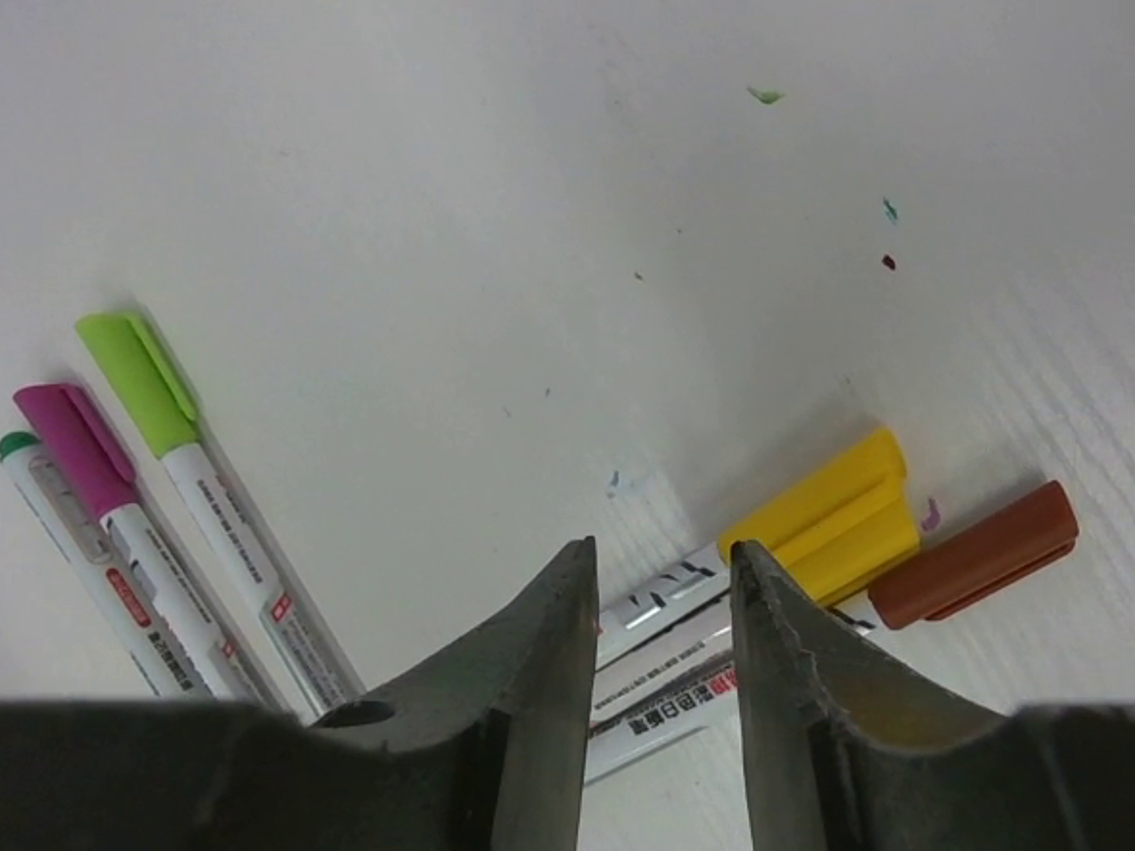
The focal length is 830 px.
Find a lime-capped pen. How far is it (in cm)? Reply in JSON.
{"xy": [116, 335], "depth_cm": 21.0}
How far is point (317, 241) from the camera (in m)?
0.199
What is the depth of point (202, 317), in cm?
21.1
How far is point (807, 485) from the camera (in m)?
0.172
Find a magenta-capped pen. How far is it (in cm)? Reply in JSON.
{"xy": [54, 404], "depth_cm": 22.0}
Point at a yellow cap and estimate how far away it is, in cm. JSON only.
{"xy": [834, 527], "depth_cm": 16.7}
